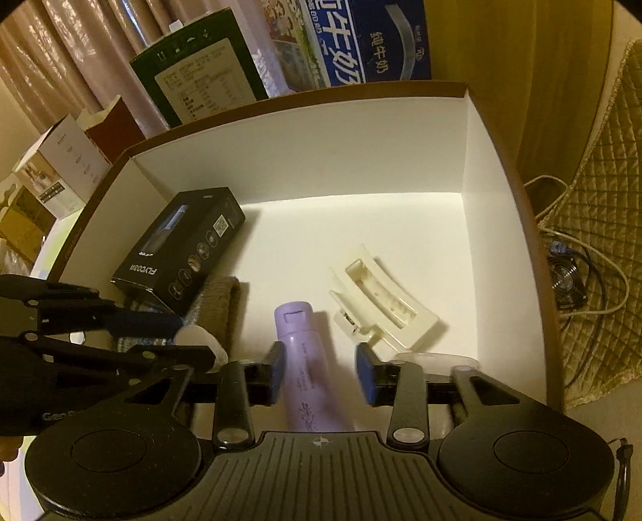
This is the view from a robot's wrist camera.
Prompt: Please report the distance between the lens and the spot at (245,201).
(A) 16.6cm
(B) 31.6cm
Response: B

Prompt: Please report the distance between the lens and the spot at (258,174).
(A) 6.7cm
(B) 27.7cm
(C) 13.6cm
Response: B

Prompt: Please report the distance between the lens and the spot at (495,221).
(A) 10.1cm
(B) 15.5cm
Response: B

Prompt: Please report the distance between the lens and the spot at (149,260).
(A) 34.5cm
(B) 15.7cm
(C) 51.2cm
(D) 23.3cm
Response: D

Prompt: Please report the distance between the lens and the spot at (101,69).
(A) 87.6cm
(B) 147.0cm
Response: A

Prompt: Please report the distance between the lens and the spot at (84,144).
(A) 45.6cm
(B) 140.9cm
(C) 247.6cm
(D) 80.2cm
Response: A

